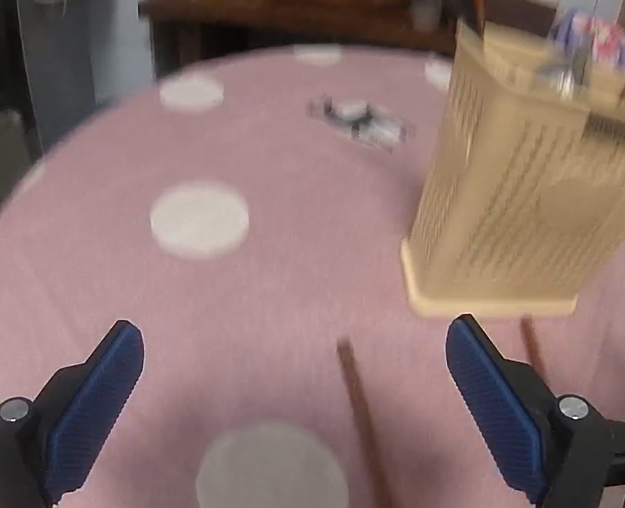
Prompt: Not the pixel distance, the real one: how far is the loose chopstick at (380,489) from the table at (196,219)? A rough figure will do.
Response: 21 cm

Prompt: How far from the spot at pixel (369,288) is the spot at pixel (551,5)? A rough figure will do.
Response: 70 cm

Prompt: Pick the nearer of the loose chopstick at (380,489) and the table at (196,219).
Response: the loose chopstick

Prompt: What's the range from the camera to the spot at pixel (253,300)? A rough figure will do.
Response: 25 cm

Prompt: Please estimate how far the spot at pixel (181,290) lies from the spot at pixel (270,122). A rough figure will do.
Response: 21 cm

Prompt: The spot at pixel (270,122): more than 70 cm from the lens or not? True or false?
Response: false

